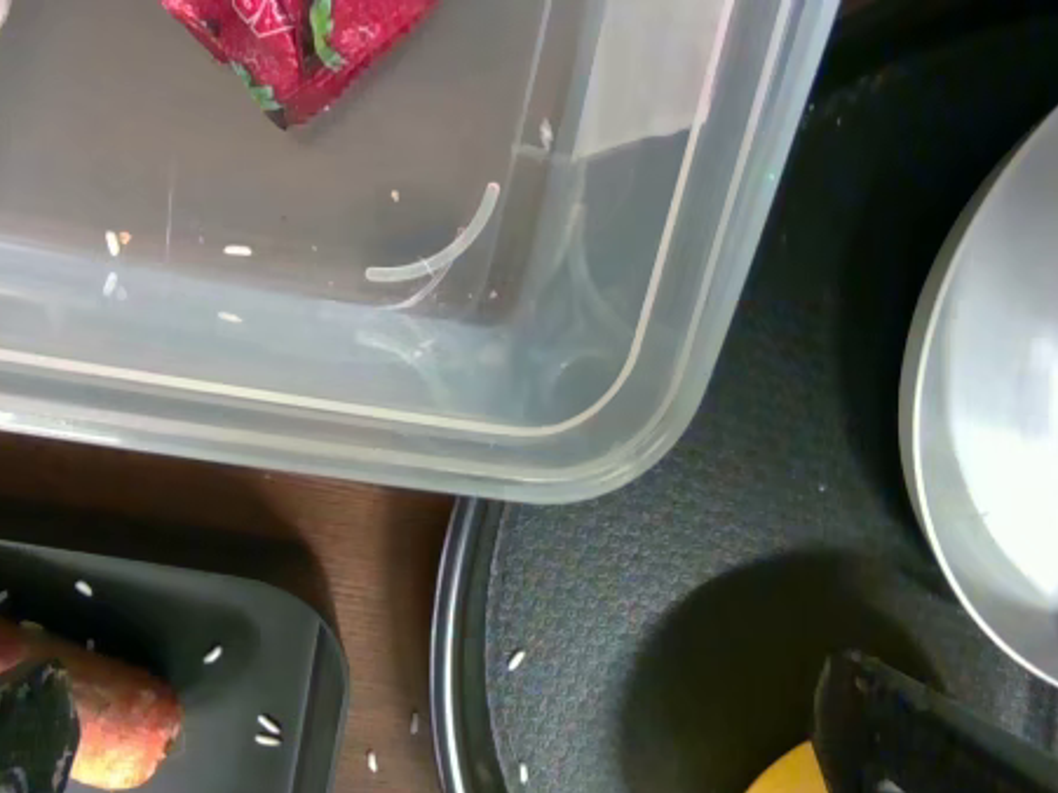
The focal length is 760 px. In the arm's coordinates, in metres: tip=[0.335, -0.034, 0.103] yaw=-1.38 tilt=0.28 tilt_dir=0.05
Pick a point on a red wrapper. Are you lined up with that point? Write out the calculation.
Red wrapper: pixel (310, 43)
Spot straight below the gripper: (429, 476)
Error right in the image ≈ -0.026 m
Error up in the image ≈ 0.101 m
Image right, in the arm's axes = (cos(yaw), sin(yaw)) = (cos(-1.38), sin(-1.38)) = (0.190, -0.982)
Image up, in the arm's axes = (-sin(yaw), cos(yaw)) = (0.982, 0.190)
Move = error right × image right + error up × image up = -0.026 × (0.190, -0.982) + 0.101 × (0.982, 0.190) = (0.094, 0.045) m
Goal = tip + move = (0.335, -0.034) + (0.094, 0.045) = (0.429, 0.011) m
Length of the move = √(0.094² + 0.045²) = 0.104 m
Lined up (within 0.02 m)? 0.104 ≥ 0.02, so no
